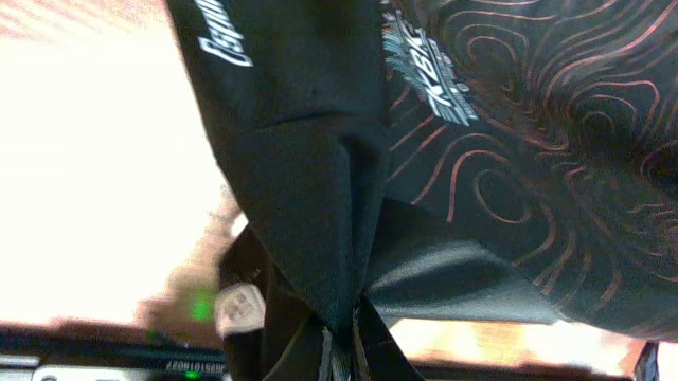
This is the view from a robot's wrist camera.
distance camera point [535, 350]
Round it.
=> Roughly 18 inches.
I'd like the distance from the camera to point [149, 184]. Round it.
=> Roughly 9 inches.
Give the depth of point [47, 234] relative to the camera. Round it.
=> Roughly 9 inches.
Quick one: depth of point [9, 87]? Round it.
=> Roughly 7 inches.
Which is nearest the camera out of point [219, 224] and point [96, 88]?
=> Point [96, 88].
